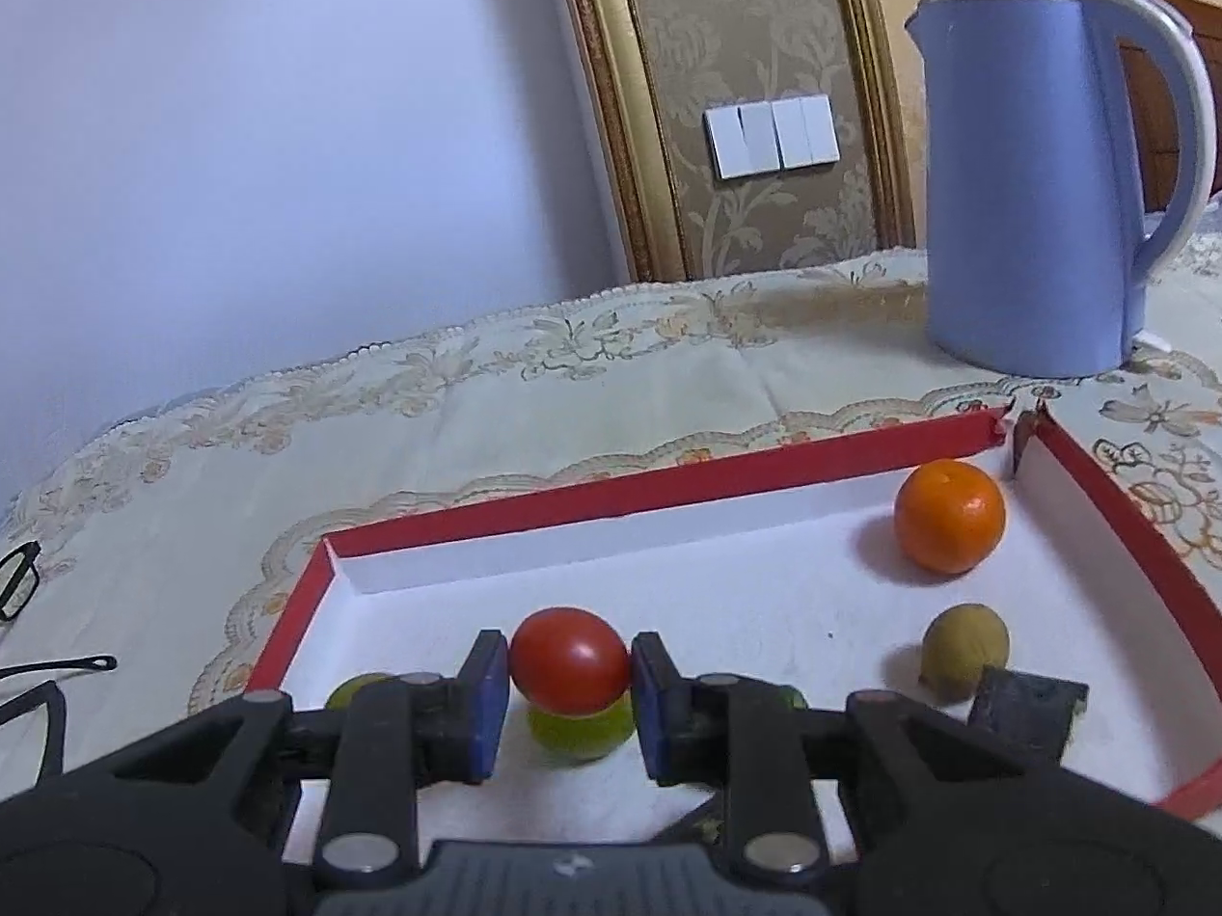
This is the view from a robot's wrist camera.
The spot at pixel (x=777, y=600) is 0.0 cm above the table.
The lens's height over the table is 18.5 cm.
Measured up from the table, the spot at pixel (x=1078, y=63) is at 18.1 cm.
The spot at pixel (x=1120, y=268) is 6.3 cm above the table.
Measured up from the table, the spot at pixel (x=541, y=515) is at 2.6 cm.
